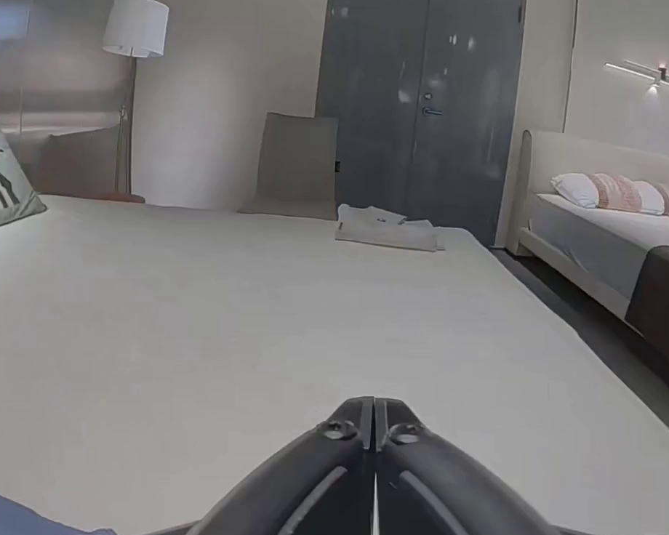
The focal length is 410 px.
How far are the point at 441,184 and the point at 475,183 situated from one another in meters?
0.271

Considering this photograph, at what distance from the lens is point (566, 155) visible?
100.98 inches

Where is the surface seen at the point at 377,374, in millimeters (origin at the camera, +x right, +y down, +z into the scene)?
(57, 149, 560)

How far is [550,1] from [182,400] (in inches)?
132.99

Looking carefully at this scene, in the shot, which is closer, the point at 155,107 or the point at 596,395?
the point at 596,395

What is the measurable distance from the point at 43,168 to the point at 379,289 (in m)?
2.019

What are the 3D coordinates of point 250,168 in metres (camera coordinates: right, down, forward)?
(-0.599, -0.683, 2.817)

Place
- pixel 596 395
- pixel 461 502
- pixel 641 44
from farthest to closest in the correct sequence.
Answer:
pixel 641 44 → pixel 596 395 → pixel 461 502

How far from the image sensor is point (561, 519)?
0.317m

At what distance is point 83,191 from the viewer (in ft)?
7.439

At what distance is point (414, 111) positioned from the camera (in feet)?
8.884

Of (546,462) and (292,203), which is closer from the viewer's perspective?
(546,462)

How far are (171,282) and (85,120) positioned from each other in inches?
79.92

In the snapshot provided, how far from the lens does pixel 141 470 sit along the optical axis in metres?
0.361

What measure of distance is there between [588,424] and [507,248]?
2.740 metres

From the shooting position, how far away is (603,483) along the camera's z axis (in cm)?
35.2

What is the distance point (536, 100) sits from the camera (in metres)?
2.647

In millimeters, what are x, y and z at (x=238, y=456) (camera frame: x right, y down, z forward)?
(-103, 198, 401)

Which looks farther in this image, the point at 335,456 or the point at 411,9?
the point at 411,9

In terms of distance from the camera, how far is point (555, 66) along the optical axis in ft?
8.357

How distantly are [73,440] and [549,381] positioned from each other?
2.041 ft

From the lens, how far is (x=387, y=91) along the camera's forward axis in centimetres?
266.2

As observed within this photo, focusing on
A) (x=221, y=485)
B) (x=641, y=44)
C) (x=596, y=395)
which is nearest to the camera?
(x=221, y=485)
